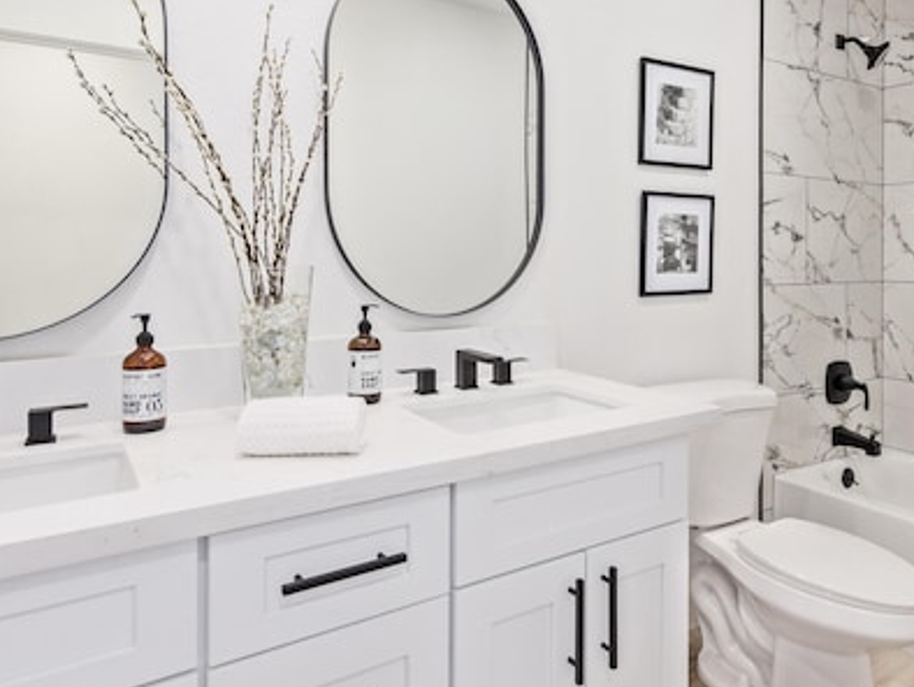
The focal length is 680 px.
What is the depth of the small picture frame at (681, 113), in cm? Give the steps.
Edges: (676, 62), (676, 168)
True size ≈ 34.5 cm
Size in pixels = 168 - 62 = 106 px
Depth = focal length · true size / size in pixels = 680 · 34.5 / 106 = 221.3 cm
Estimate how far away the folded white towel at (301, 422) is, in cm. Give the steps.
Edges: (236, 426), (365, 426)
True size ≈ 20.8 cm
Size in pixels = 365 - 236 = 129 px
Depth = focal length · true size / size in pixels = 680 · 20.8 / 129 = 109.6 cm
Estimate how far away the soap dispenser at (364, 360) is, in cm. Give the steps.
Edges: (364, 303), (367, 404)
True size ≈ 22.0 cm
Size in pixels = √((367 - 364)² + (404 - 303)²) = 101 px
Depth = focal length · true size / size in pixels = 680 · 22.0 / 101 = 148.1 cm
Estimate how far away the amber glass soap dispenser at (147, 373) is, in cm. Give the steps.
Edges: (144, 314), (144, 433)
True size ≈ 21.8 cm
Size in pixels = 433 - 314 = 119 px
Depth = focal length · true size / size in pixels = 680 · 21.8 / 119 = 124.6 cm
